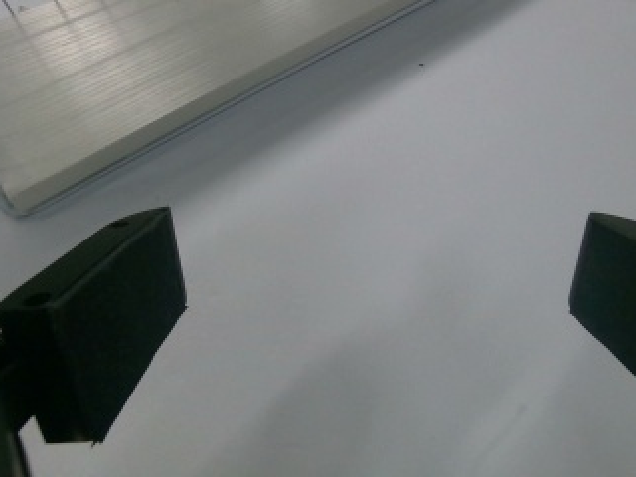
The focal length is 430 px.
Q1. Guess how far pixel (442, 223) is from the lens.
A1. The depth is 7.1 inches.

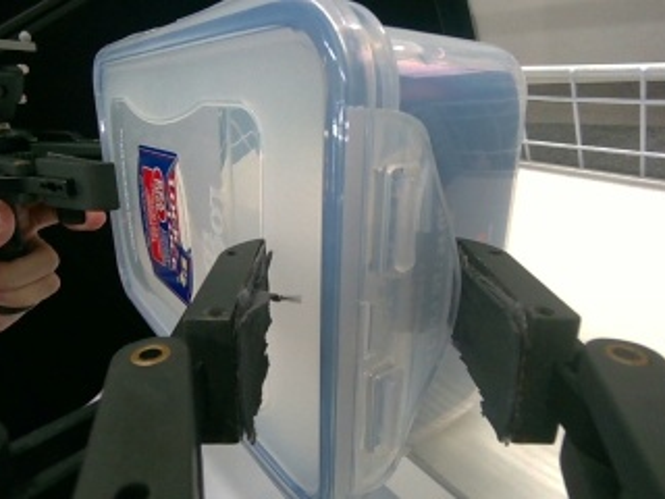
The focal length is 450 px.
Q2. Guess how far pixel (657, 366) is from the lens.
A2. The depth is 2.5 inches.

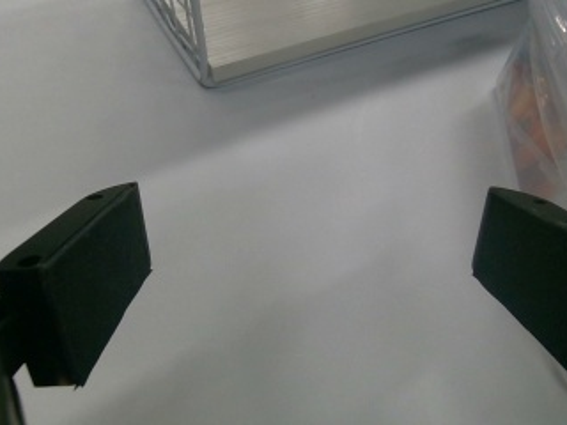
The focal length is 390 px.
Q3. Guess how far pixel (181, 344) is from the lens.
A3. The depth is 5.4 inches.

